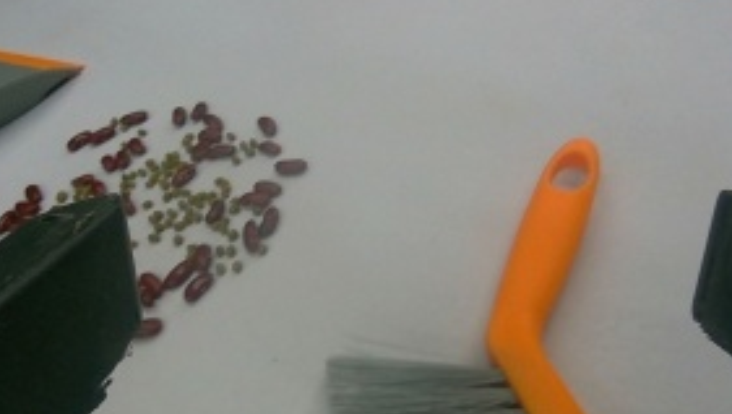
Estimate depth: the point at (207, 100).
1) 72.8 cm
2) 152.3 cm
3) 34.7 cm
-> 3
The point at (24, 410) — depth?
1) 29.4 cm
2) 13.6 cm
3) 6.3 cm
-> 3
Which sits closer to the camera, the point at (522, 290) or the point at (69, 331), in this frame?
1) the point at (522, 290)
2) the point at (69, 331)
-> 2
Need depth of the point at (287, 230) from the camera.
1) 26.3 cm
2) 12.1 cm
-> 1
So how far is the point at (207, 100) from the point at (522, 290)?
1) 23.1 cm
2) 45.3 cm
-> 1
